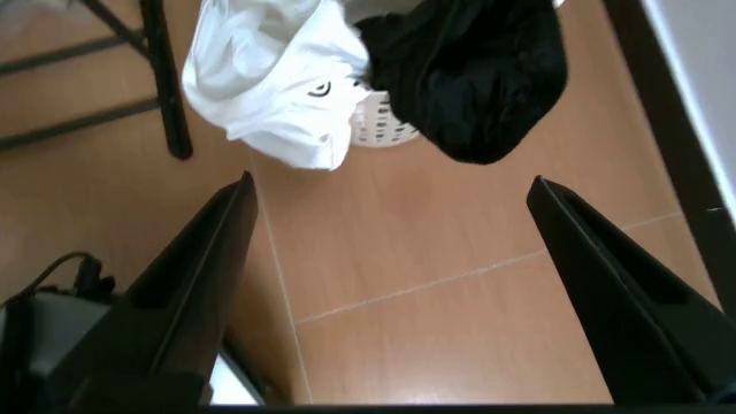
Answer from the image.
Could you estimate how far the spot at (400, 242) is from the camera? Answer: 29.7 inches
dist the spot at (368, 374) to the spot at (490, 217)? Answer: 15.4 inches
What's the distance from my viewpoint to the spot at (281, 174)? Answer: 30.4 inches
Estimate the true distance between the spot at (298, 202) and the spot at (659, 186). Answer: 29.8 inches
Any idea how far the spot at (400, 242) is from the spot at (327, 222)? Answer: 6.0 inches
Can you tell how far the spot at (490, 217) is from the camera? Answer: 30.0 inches
